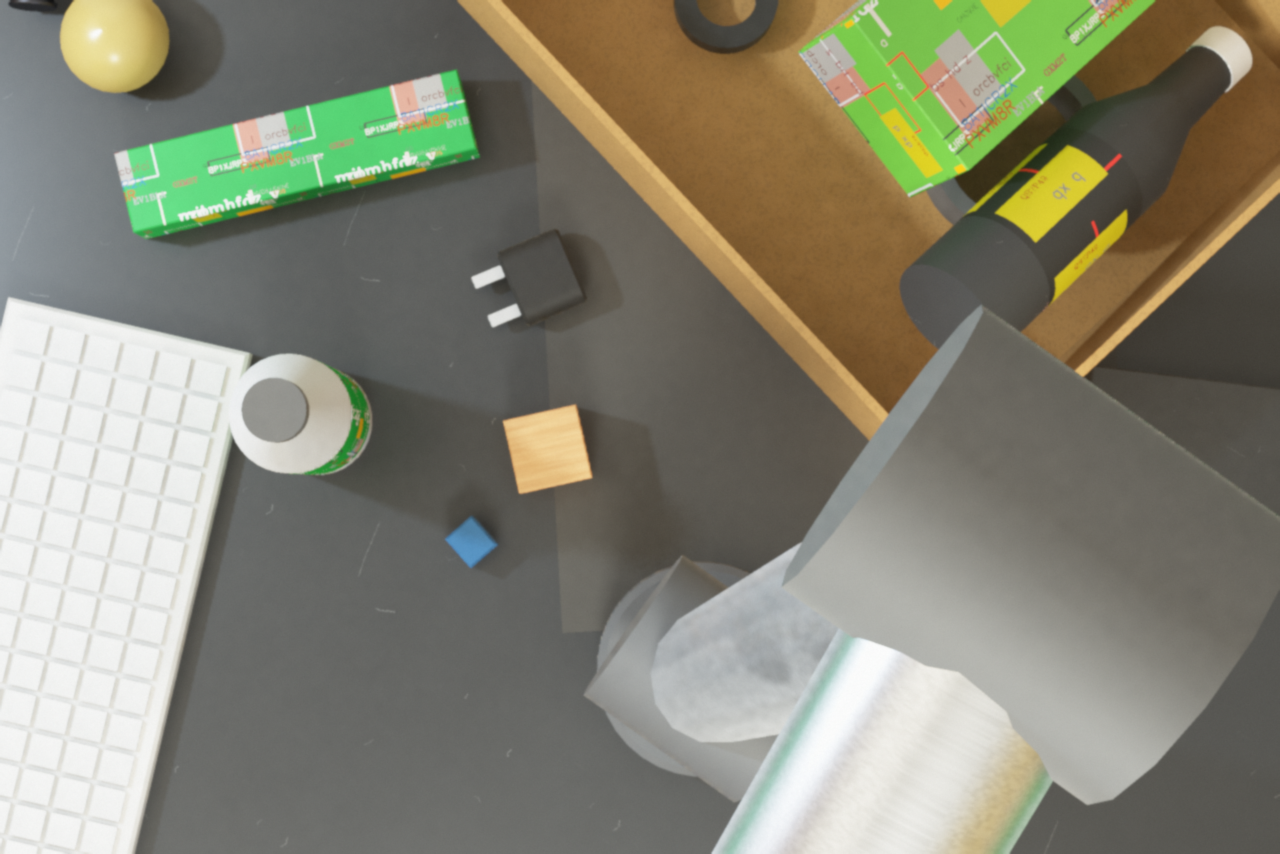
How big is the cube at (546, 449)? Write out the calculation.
Physical size: about 3.9 cm
Edges: (511, 457), (584, 441)
Size in the image = sqrt((584 - 511)^2 + (457 - 441)^2) = 75 px
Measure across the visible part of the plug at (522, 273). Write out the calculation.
Physical size: about 4.2 cm
Edges: (511, 246), (543, 320)
Size in the image = sqrt((543 - 511)^2 + (320 - 246)^2) = 81 px
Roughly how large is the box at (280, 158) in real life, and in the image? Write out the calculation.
Physical size: about 18.3 cm
Edges: (125, 197), (468, 113)
Size in the image = sqrt((468 - 125)^2 + (197 - 113)^2) = 353 px
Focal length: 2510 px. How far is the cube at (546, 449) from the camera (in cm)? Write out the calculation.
Distance = focal length * physical size / size in the image = 2510 * 3.9 / 75 = 130.5 cm
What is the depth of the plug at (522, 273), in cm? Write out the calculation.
Distance = focal length * physical size / size in the image = 2510 * 4.2 / 81 = 130.1 cm
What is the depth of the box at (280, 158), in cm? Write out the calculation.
Distance = focal length * physical size / size in the image = 2510 * 18.3 / 353 = 130.1 cm
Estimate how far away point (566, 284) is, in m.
1.309
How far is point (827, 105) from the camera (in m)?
1.333
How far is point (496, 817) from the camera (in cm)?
132.5
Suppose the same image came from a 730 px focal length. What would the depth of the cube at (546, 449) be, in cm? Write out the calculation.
Distance = focal length * physical size / size in the image = 730 * 3.9 / 75 = 38.0 cm
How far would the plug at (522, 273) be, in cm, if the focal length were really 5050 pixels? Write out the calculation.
Distance = focal length * physical size / size in the image = 5050 * 4.2 / 81 = 261.9 cm
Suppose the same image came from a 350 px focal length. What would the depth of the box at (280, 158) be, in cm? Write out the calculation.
Distance = focal length * physical size / size in the image = 350 * 18.3 / 353 = 18.1 cm
